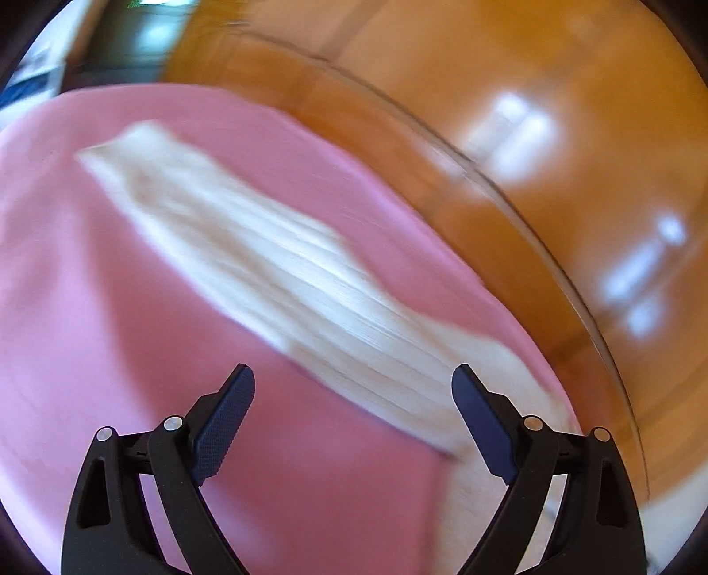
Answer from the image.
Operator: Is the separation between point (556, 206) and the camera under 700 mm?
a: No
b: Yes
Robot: b
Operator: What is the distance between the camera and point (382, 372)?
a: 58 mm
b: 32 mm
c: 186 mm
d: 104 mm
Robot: c
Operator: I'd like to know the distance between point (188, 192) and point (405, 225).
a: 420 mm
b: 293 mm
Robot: b
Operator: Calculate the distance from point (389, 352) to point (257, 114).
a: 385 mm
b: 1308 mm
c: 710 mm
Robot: a
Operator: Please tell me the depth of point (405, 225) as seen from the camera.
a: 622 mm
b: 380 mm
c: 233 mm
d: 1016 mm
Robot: b
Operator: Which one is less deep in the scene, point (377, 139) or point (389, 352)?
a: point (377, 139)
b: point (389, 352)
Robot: b
